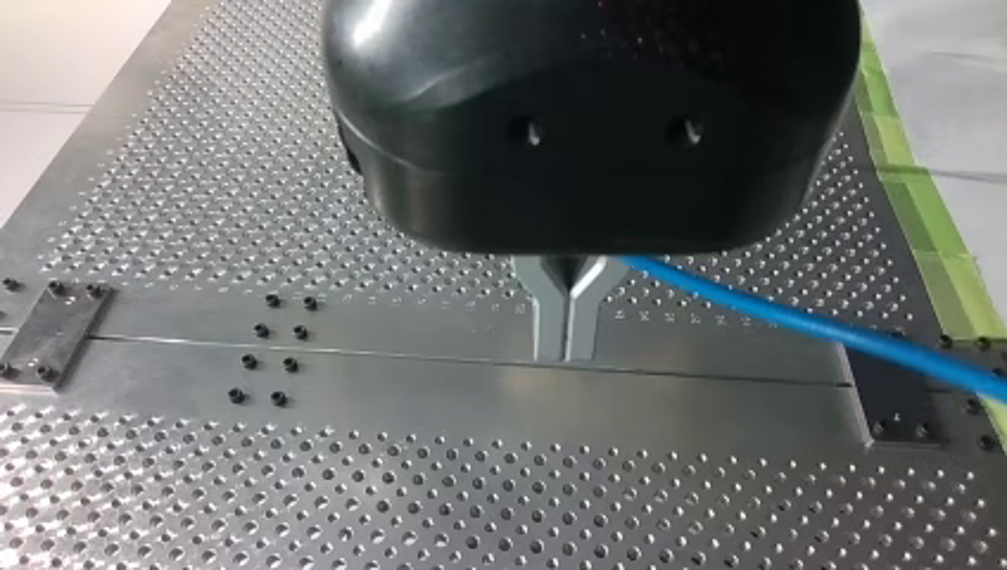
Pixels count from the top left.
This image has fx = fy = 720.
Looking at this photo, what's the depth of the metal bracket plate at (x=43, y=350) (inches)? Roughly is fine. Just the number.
21
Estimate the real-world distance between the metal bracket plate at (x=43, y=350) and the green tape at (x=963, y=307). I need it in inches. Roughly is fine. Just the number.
28
